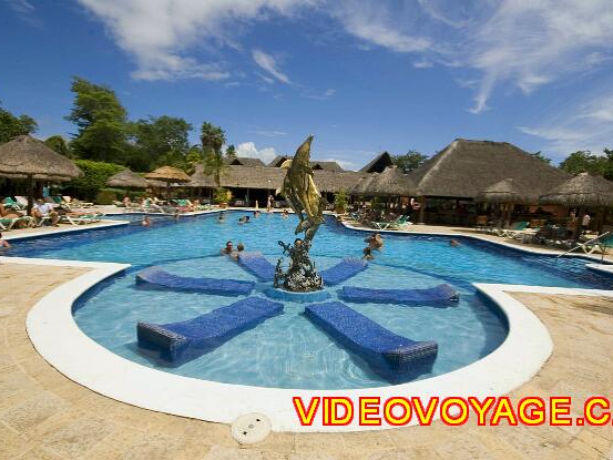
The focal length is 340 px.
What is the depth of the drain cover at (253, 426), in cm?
271.9
